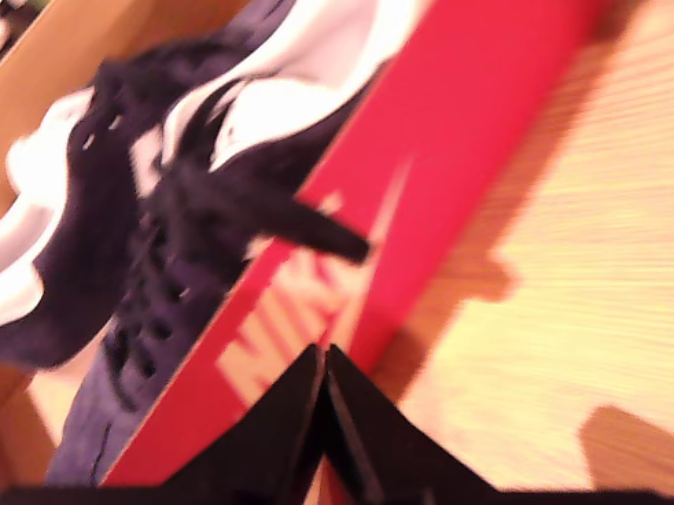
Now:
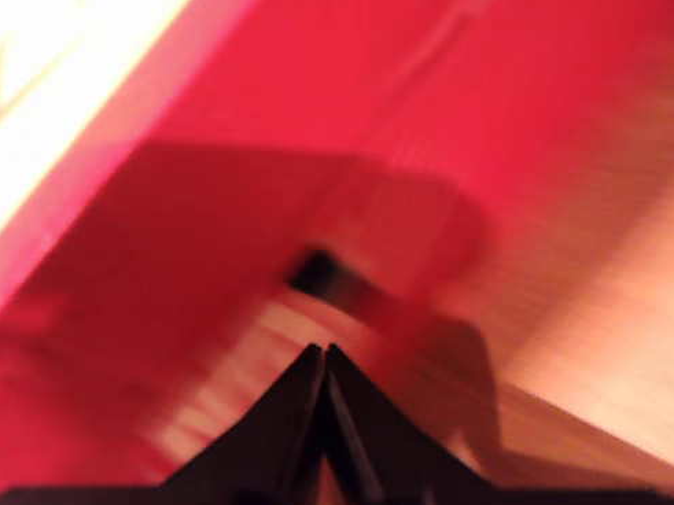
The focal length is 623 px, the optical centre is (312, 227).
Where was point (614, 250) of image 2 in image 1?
[517, 171]
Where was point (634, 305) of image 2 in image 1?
[533, 200]
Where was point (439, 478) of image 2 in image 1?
on the gripper
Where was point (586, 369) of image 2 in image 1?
[508, 244]
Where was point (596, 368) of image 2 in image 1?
[513, 242]
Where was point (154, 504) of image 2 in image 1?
on the gripper
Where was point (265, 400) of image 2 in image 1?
on the gripper
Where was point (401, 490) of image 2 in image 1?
on the gripper
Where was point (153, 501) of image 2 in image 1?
on the gripper
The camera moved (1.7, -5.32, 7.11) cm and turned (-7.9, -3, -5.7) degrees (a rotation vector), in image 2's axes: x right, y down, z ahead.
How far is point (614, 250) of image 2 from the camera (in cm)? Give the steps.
Match in image 1: (517, 171)
Lens distortion: small
Corrected for the turn = (517, 171) rotated by (7.9, 3, 5.7) degrees = (568, 104)
Shift in y = 104 - 250 = -146 px
Pixels from centre = 104 - 227 = -123 px
Depth = (focal length * move down - pixels from centre * move ahead) / shift = (623 * (-5.32) - (-123) * 7.11) / (-146) = (-3314.36 - (-874.53)) / (-146) = -2439.83 / (-146) = 16.7 cm
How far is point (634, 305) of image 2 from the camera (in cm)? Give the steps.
Match in image 1: (533, 200)
Lens distortion: small
Corrected for the turn = (533, 200) rotated by (7.9, 3, 5.7) degrees = (580, 136)
Shift in y = 136 - 305 = -169 px
Pixels from centre = 136 - 227 = -91 px
Depth = (focal length * move down - pixels from centre * move ahead) / shift = (623 * (-5.32) - (-91) * 7.11) / (-169) = (-3314.36 - (-647.01)) / (-169) = -2667.35 / (-169) = 15.8 cm
